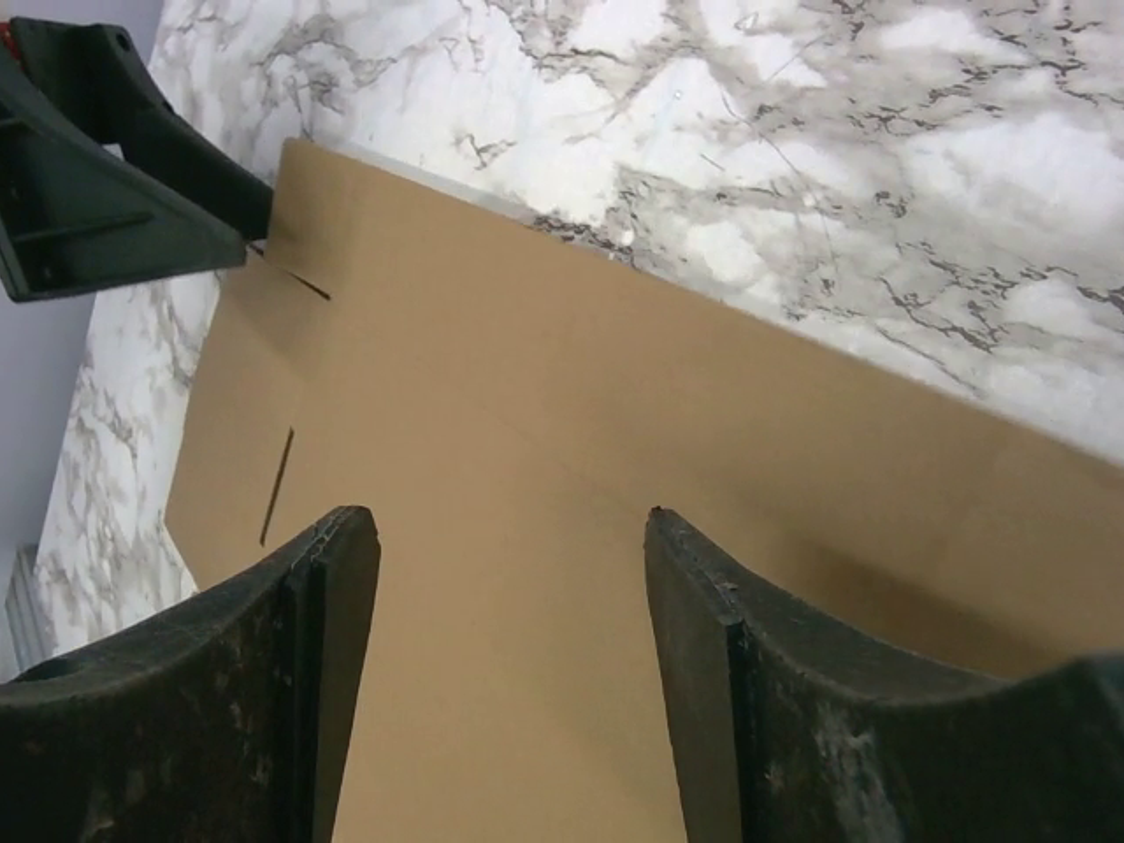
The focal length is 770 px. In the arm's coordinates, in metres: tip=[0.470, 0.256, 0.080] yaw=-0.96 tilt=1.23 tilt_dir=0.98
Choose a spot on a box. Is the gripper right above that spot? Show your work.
Box: pixel (461, 378)
Spot straight below the gripper: (685, 534)
Error right in the image ≈ -0.084 m
Error up in the image ≈ 0.056 m
Image right, in the arm's axes = (cos(yaw), sin(yaw)) = (cos(-0.96), sin(-0.96)) = (0.574, -0.819)
Image up, in the arm's axes = (-sin(yaw), cos(yaw)) = (0.819, 0.574)
Move = error right · image right + error up · image up = -0.084 · (0.574, -0.819) + 0.056 · (0.819, 0.574) = (-0.002, 0.101) m
Goal = tip + move = (0.470, 0.256) + (-0.002, 0.101) = (0.468, 0.357) m
Distance to move = √((-0.002)² + 0.101²) = 0.101 m
Lined up (within 0.02 m)? 0.101 ≥ 0.02, so no
